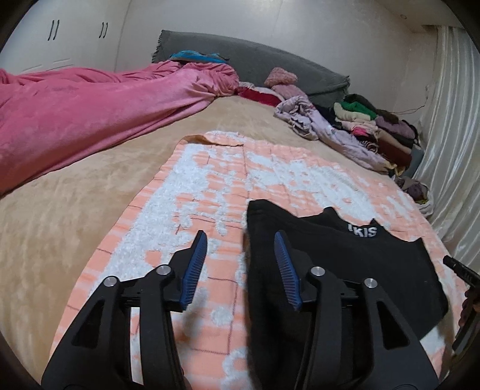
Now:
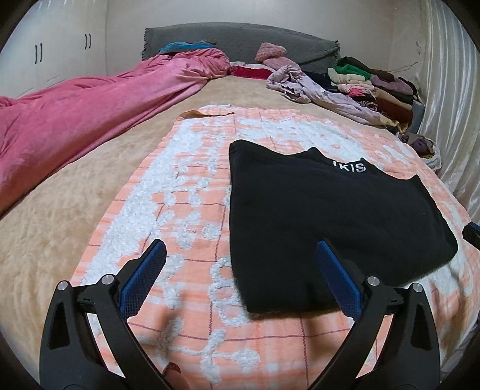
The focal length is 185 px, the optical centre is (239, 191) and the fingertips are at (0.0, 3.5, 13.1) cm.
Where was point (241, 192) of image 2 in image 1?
[261, 264]
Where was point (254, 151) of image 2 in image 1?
[278, 216]
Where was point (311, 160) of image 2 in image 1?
[330, 227]
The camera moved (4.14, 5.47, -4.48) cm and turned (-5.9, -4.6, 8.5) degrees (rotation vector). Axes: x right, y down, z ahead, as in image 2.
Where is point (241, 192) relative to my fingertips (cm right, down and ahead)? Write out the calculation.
Match in image 1: (261, 264)
Lens distortion: too large to triangulate
Estimated depth: about 21.2 cm
Right of the camera = (x - centre x) * depth / focal length = (241 - 239) * 21.2 / 185 = 0.2 cm
Down from the camera = (y - centre y) * depth / focal length = (192 - 191) * 21.2 / 185 = 0.1 cm
From the fingertips = (right, down, depth) - fingertips = (0.2, 0.1, 21.2) - (0.0, 3.5, 13.1) = (0.2, -3.4, 8.1) cm
Is that point where the fingertips would close? no
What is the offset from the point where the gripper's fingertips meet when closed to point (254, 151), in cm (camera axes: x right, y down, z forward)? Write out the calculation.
Match in image 1: (278, 216)
Lens distortion: small
Without the rotation = (278, 216) rotated by (5.9, 4.6, -8.5) degrees = (295, 190)
Shift in x = 295 - 254 = 41 px
Pixels from centre = 295 - 239 = 56 px
Depth = (focal length * move right - pixels from centre * move ahead) / shift = (185 * 4.14 - 56 * (-4.48)) / 41 = (765.9 - (-250.88)) / 41 = 1016.78 / 41 = 24.8 cm
Right of the camera = (x - centre x) * depth / focal length = (254 - 239) * 24.8 / 185 = 2.0 cm
Down from the camera = (y - centre y) * depth / focal length = (151 - 191) * 24.8 / 185 = -5.4 cm
From the fingertips = (right, down, depth) - fingertips = (2.0, -5.4, 24.8) - (0.0, 3.5, 13.1) = (2.0, -8.9, 11.7) cm
Is that point where the fingertips would close? no
